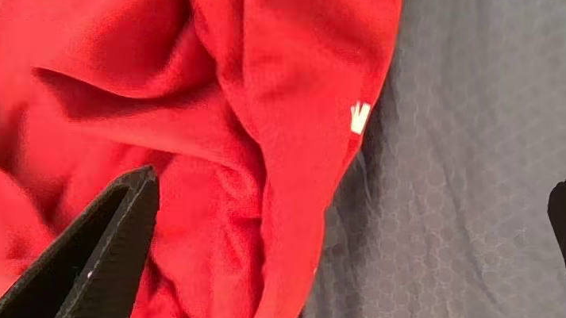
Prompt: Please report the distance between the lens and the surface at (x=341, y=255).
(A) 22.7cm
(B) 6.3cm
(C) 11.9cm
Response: A

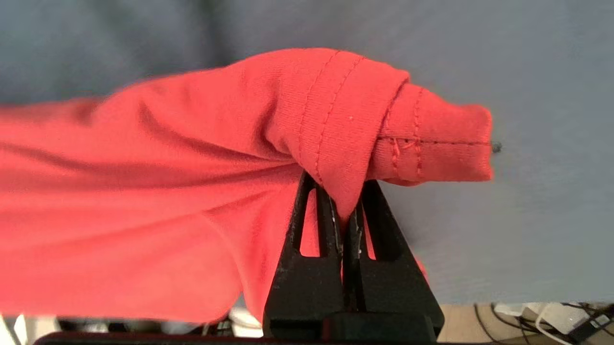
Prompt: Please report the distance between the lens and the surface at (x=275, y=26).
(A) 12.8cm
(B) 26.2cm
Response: A

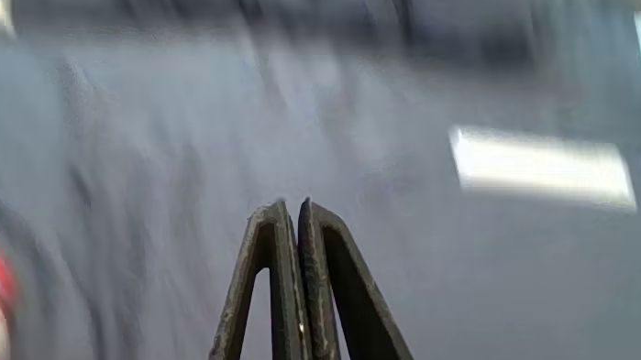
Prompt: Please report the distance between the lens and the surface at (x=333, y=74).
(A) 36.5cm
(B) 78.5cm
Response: B

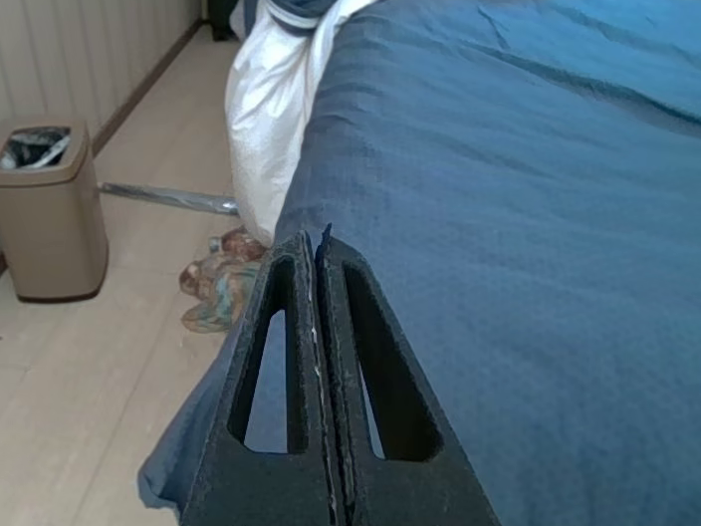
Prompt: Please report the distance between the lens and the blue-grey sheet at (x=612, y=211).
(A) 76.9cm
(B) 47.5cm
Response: B

